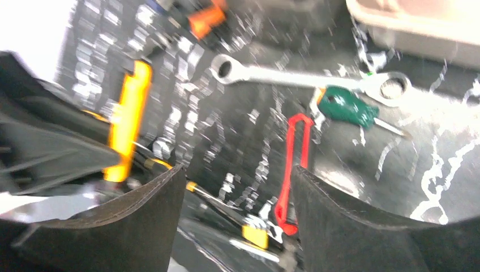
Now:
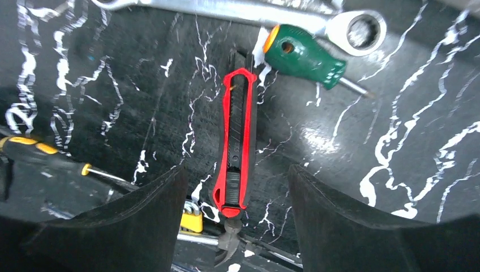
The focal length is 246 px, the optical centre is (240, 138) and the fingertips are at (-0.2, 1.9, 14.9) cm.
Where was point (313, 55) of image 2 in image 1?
[351, 104]
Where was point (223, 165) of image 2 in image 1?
[286, 187]
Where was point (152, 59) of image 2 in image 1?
[246, 113]
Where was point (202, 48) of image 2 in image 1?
[278, 105]
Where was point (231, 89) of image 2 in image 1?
[295, 129]
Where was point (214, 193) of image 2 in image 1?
[277, 211]
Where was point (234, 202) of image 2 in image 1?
[293, 219]
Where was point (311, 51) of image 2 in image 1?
[349, 101]
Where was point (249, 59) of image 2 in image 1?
[308, 110]
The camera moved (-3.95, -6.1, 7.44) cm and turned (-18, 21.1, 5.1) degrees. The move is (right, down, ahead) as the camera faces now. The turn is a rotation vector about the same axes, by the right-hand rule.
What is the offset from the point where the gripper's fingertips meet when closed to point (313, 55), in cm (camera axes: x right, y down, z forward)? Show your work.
Same point in image 1: (351, 104)
Lens distortion: small
Corrected for the turn = (351, 104) rotated by (18, -21.1, -5.1) degrees = (252, 19)
Shift in x = 252 - 313 = -61 px
Pixels from centre = 252 - 240 = 12 px
Depth = (focal length × move right - pixels from centre × move ahead) / shift = (246 × (-3.95) - 12 × 7.44) / (-61) = (-971.7 - 89.28) / (-61) = -1060.98 / (-61) = 17.4 cm
Right of the camera = (x - centre x) × depth / focal length = (313 - 240) × 17.4 / 246 = 5.2 cm
Down from the camera = (y - centre y) × depth / focal length = (55 - 138) × 17.4 / 246 = -5.9 cm
From the fingertips = (right, down, depth) - fingertips = (5.2, -5.9, 17.4) - (-0.2, 1.9, 14.9) = (5.4, -7.8, 2.5) cm
Would closing now pinch that exact spot? no
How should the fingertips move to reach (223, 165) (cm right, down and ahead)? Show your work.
Same point in image 1: (286, 187)
Lens distortion: small
Corrected for the turn = (286, 187) rotated by (18, -21.1, -5.1) degrees = (194, 108)
Shift in y = 108 - 165 = -57 px
Pixels from centre = 108 - 138 = -30 px
Depth = (focal length × move down - pixels from centre × move ahead) / shift = (246 × (-6.1) - (-30) × 7.44) / (-57) = (-1500.6 - (-223.2)) / (-57) = -1277.4 / (-57) = 22.4 cm
Right of the camera = (x - centre x) × depth / focal length = (223 - 240) × 22.4 / 246 = -1.5 cm
Down from the camera = (y - centre y) × depth / focal length = (165 - 138) × 22.4 / 246 = 2.5 cm
From the fingertips = (right, down, depth) - fingertips = (-1.5, 2.5, 22.4) - (-0.2, 1.9, 14.9) = (-1.3, 0.6, 7.5) cm
Would closing now pinch that exact spot? no
